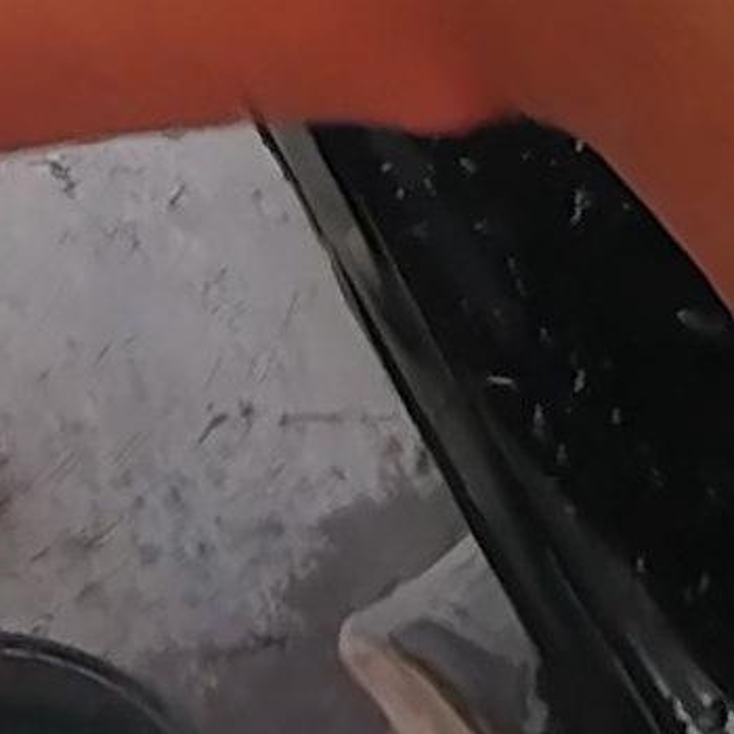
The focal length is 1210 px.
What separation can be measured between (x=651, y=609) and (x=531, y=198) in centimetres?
13.3

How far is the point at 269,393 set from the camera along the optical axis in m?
1.12

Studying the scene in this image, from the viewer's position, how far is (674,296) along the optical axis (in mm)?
376

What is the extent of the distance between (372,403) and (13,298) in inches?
14.02

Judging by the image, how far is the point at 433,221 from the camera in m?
0.40

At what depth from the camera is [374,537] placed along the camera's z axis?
42.32 inches

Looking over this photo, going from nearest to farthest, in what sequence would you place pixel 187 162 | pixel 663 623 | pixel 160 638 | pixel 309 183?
pixel 663 623 < pixel 309 183 < pixel 160 638 < pixel 187 162

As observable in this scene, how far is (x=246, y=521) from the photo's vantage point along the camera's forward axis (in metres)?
1.06

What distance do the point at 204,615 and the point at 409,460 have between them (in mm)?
234

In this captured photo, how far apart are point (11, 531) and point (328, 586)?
10.92 inches

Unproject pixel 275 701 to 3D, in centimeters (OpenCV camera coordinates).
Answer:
(-7.4, 26.8, 98.1)

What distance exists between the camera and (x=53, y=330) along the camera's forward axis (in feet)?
3.70

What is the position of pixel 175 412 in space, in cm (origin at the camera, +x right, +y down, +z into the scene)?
(-17.6, 4.1, 110.3)

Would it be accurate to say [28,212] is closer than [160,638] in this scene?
No

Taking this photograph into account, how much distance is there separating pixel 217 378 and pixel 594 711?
75.6 cm

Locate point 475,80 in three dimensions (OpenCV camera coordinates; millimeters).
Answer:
(19, -50, 211)

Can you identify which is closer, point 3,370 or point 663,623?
point 663,623

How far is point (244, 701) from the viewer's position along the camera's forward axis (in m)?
0.98

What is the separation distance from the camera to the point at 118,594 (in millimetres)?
1015

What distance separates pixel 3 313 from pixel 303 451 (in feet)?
1.03

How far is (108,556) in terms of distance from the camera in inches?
40.51

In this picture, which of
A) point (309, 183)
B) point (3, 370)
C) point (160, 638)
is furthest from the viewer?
point (3, 370)
